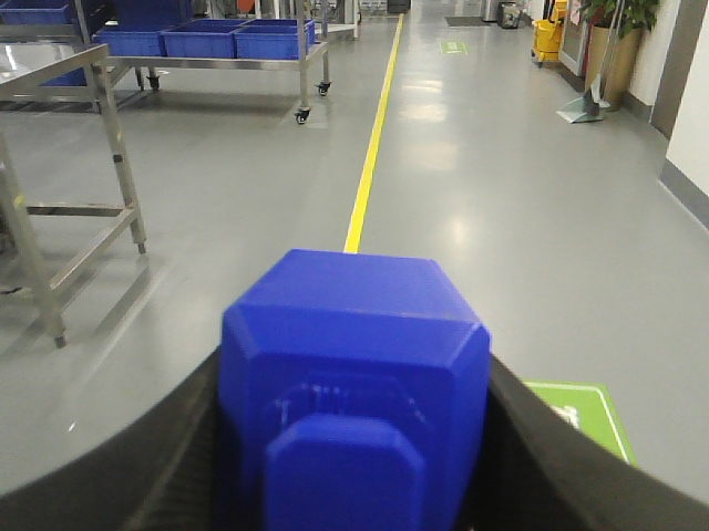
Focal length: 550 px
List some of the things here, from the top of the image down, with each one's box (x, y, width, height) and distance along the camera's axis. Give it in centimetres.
- dustpan: [557, 0, 69, 124]; 356.6 cm
- metal rack: [0, 43, 146, 304]; 150.7 cm

